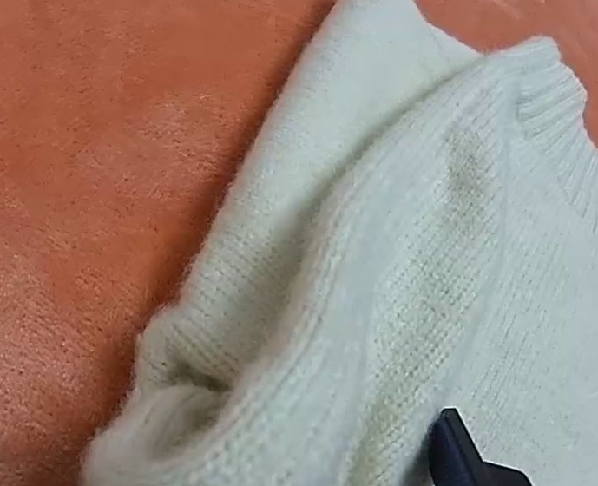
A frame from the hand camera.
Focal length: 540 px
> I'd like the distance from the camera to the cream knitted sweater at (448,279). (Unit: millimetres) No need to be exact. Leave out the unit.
132
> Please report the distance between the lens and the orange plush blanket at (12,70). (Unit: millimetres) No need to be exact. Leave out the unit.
123
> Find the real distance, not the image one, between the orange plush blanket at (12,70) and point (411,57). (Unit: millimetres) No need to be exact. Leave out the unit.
132
